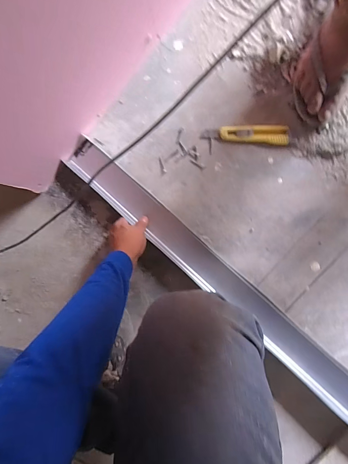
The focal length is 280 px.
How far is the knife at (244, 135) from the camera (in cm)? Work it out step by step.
Edges: (200, 135), (289, 135)
True span across the view ≈ 18.4 cm
Apparent span = 289 - 200 = 89 px
Distance from the camera = focal length * true span / apparent span = 280 * 18.4 / 89 = 57.9 cm
